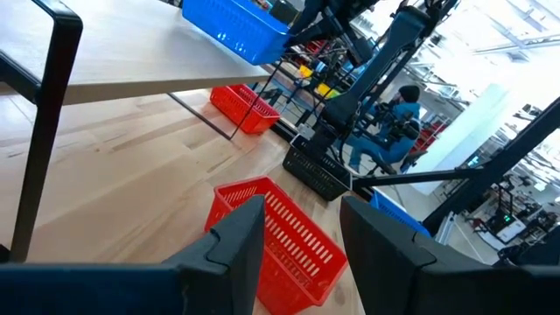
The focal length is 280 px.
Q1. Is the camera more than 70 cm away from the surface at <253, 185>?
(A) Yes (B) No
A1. B

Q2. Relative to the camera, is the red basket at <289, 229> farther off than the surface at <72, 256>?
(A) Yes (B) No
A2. A

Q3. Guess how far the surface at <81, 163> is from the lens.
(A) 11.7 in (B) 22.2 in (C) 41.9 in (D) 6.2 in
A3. A

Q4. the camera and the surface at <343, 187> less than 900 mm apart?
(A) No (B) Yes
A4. B

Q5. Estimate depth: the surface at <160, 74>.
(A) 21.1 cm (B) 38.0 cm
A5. A

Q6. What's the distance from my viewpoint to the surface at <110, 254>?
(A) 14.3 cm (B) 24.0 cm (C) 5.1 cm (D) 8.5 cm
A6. B

